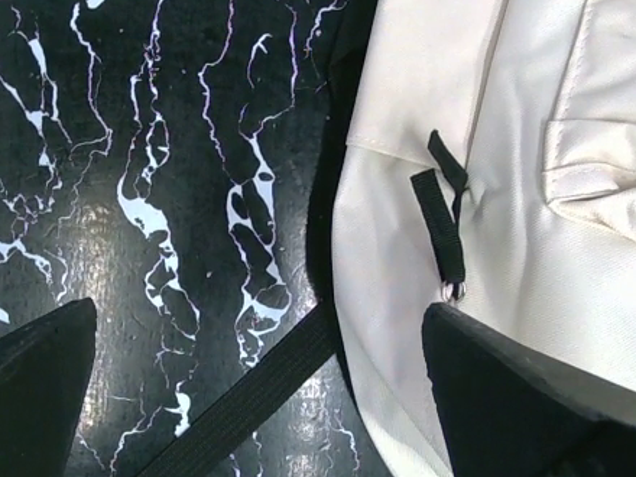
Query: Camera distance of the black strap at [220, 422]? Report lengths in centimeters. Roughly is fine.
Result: ~29 cm.
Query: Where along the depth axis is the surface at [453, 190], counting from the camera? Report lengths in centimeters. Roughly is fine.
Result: ~26 cm.
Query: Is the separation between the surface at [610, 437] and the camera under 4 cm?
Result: Nope.
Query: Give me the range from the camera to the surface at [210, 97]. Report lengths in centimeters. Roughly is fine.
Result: ~28 cm.
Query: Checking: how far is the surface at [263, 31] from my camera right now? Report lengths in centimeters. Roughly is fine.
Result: ~28 cm.
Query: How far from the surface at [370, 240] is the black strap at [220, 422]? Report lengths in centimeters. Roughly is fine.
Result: ~13 cm.
